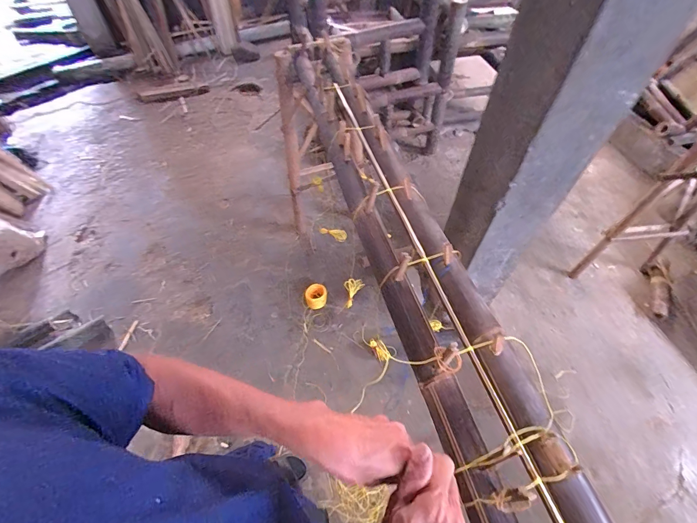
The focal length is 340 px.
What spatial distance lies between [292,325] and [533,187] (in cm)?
110.9

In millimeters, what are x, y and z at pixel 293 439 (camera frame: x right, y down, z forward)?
(-52, 166, 317)

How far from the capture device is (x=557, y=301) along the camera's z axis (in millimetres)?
1581

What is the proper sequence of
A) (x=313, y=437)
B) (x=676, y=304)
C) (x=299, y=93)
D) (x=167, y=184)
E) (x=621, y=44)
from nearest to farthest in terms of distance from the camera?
(x=313, y=437)
(x=621, y=44)
(x=299, y=93)
(x=676, y=304)
(x=167, y=184)

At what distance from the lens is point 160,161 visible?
7.483 ft

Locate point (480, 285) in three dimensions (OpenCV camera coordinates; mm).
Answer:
(489, 90, 1255)

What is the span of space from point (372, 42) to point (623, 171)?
5.350 feet

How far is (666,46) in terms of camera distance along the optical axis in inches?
24.78

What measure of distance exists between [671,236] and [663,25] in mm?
1294

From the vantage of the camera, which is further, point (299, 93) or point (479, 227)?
point (299, 93)

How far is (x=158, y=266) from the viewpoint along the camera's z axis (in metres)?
1.818

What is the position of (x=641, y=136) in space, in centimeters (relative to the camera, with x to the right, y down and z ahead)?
(166.1, -71.0, 191.8)

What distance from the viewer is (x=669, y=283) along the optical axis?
1583mm

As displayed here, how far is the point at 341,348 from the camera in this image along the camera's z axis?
149.7 centimetres

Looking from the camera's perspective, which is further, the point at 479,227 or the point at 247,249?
the point at 247,249

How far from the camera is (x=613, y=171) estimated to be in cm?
200.0

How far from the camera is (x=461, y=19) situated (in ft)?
5.455

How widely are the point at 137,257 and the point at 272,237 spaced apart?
2.494ft

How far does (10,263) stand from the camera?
1.621 m

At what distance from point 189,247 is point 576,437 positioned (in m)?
1.960

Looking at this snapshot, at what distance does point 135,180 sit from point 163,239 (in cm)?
56.0

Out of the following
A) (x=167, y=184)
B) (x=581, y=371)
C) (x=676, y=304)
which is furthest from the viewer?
(x=167, y=184)

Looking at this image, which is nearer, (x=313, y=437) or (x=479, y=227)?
(x=313, y=437)
